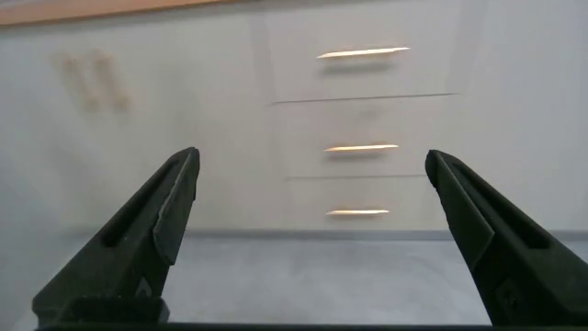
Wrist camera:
[request] Does the surface at (406, 257) appear closer to the camera than the surface at (540, 83) in this picture?
[reply] No.
[request] Need depth of the surface at (333, 134) from the camera. A rough figure will do.
[reply] ~706mm.
[request] i need the depth for the surface at (199, 119)
A rough figure will do.
[reply] ~726mm.
[request] Which is farther away in this picture, the surface at (380, 176) or the surface at (405, 32)?
[reply] The surface at (380, 176).
[request] What's the distance from my viewpoint to the surface at (161, 127)? A rough figure will do.
[reply] ~753mm.
